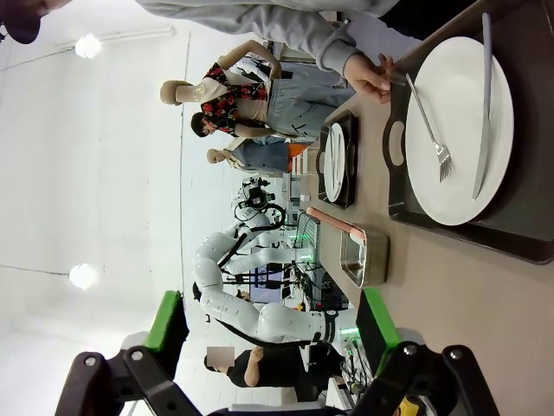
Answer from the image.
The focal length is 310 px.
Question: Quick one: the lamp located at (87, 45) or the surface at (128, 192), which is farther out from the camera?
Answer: the surface at (128, 192)

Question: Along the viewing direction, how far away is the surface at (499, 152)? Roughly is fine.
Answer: approximately 30 cm

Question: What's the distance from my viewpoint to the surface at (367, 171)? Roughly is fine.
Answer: approximately 76 cm

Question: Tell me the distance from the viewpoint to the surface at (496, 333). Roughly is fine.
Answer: approximately 29 cm

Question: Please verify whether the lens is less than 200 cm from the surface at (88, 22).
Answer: no

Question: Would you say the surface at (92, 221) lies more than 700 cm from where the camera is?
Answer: no

